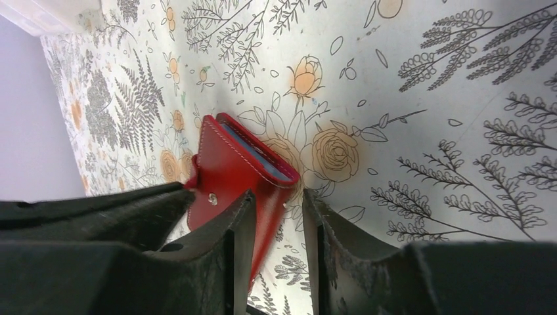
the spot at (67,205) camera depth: 14.6 cm
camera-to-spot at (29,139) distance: 61.8 cm
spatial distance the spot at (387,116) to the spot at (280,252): 11.0 cm
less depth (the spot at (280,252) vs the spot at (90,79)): The spot at (280,252)
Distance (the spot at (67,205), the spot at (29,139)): 65.0 cm
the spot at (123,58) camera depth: 29.0 cm
